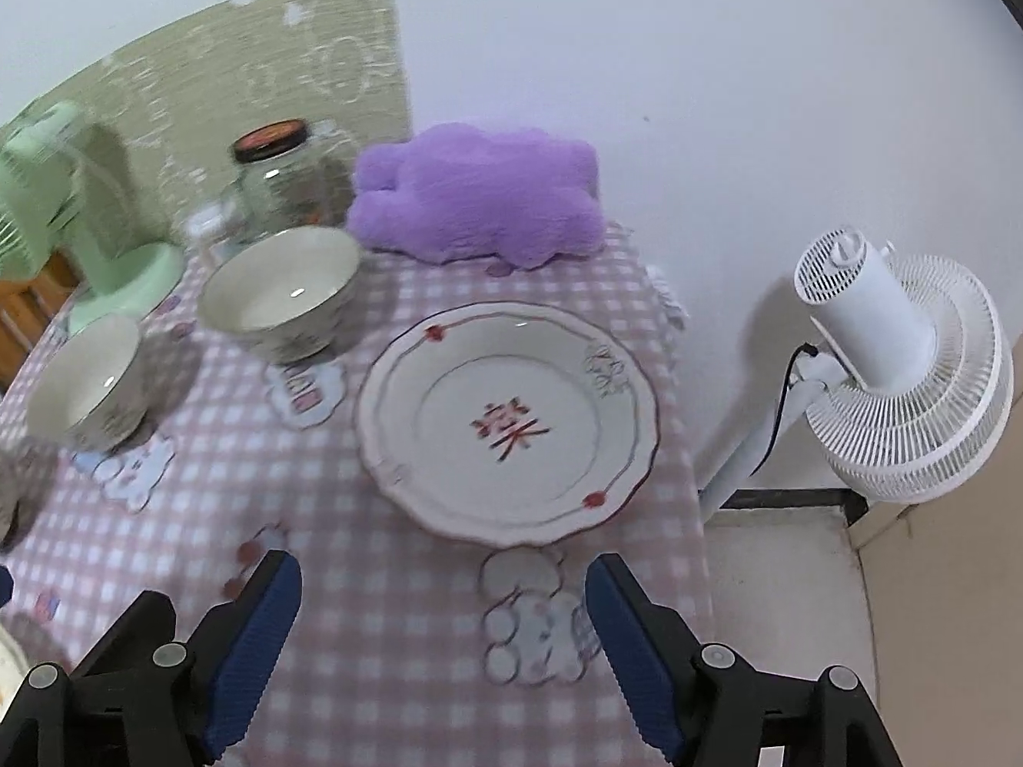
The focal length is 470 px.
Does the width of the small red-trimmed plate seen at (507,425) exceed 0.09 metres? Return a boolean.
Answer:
True
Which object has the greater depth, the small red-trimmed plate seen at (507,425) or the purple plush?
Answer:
The purple plush
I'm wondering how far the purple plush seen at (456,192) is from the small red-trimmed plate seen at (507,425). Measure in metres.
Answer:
0.206 metres
